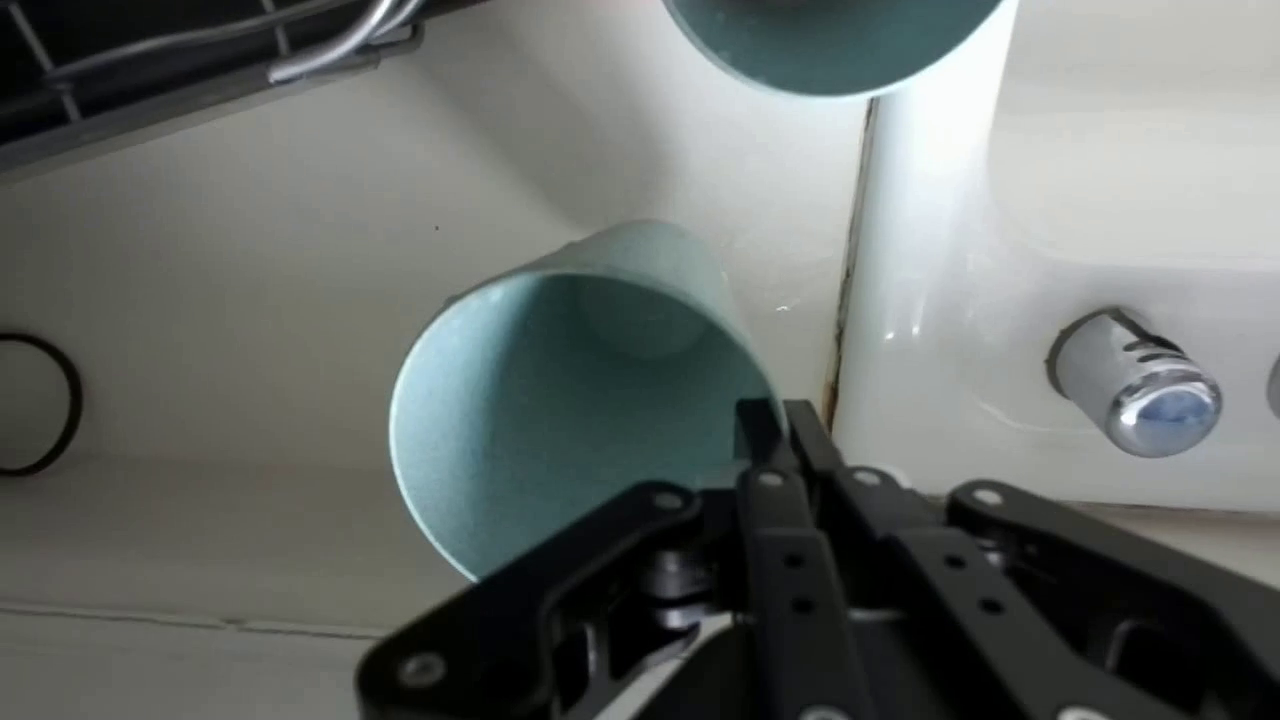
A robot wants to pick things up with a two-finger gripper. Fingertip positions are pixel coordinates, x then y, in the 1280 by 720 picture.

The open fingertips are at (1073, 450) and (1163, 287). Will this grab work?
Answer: Yes

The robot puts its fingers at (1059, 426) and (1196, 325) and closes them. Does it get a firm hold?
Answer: Yes

